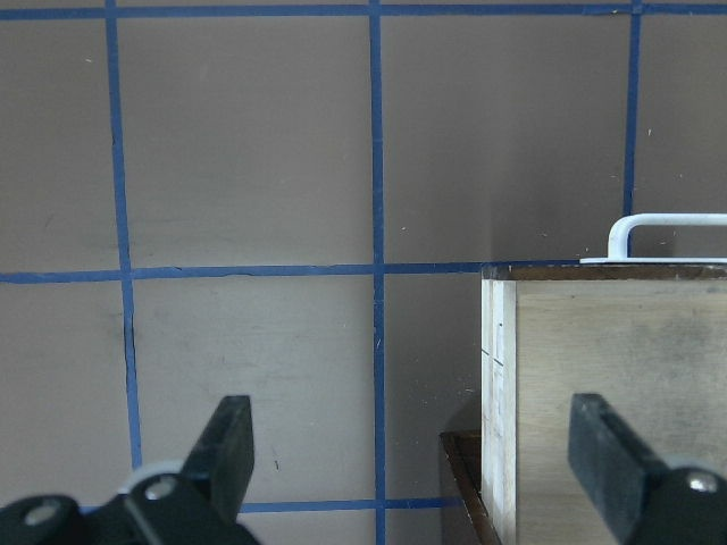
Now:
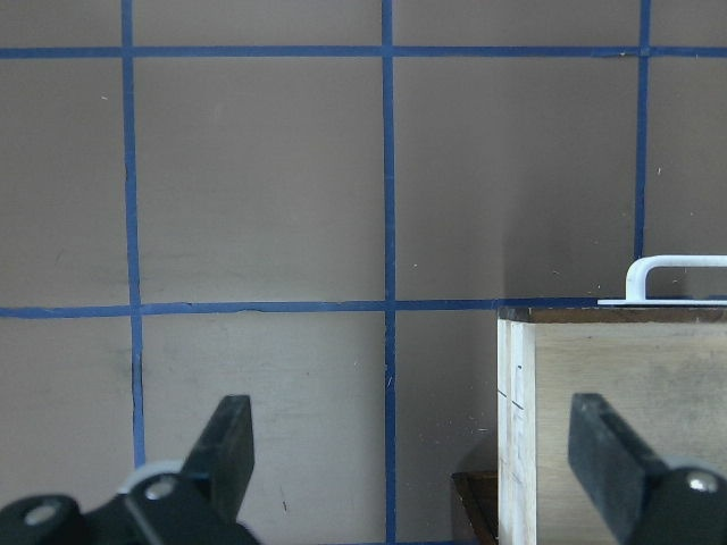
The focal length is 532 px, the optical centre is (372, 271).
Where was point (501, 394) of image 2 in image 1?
[484, 353]
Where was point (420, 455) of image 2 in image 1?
[409, 416]
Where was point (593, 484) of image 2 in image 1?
on the gripper
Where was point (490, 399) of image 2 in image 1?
[477, 360]
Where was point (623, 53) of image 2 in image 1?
[614, 11]
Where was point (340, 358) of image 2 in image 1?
[329, 321]
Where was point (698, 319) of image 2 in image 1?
[677, 276]
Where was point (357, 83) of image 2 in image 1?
[343, 43]
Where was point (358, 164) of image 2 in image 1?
[345, 126]
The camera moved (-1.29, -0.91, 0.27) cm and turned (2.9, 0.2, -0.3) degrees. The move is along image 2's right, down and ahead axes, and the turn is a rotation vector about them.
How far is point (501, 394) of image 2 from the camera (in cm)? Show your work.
Same point in image 1: (484, 353)
Lens distortion: small
Corrected for the turn = (484, 353) rotated by (-2.9, -0.2, 0.3) degrees = (483, 381)
Parallax in x = 483 - 501 = -18 px
Pixels from centre = 483 - 372 = 111 px
Depth = (focal length * move right - pixels from centre * move ahead) / parallax = (532 * (-1.29) - 111 * 0.27) / (-18) = (-686.28 - 29.97) / (-18) = -716.25 / (-18) = 39.8 cm
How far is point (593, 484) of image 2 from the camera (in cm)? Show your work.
Same point in image 1: it moves with the camera, so can't triangulate
Depth ~ 12.6 cm
